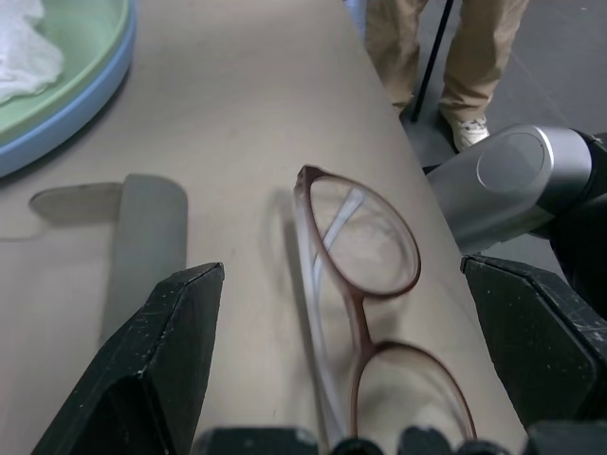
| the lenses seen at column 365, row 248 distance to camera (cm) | 14.2 |
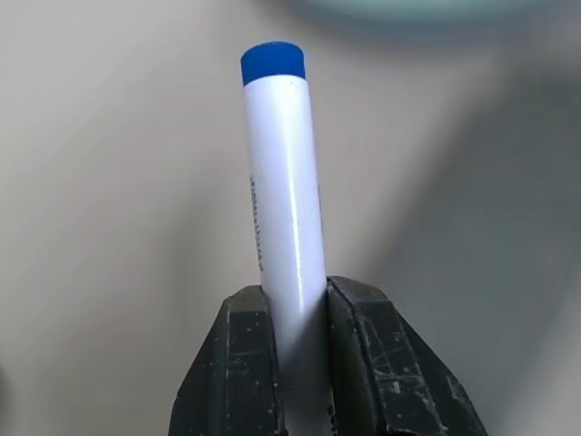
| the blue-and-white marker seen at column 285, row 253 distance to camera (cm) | 9.2 |
